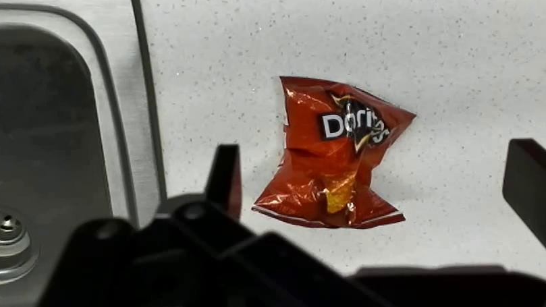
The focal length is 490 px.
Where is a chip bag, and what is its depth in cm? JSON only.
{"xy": [331, 159], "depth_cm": 41.5}
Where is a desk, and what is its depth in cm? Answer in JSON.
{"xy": [484, 23], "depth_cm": 44.1}
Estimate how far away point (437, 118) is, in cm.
47.0
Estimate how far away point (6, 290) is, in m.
0.616
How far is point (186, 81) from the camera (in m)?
0.419
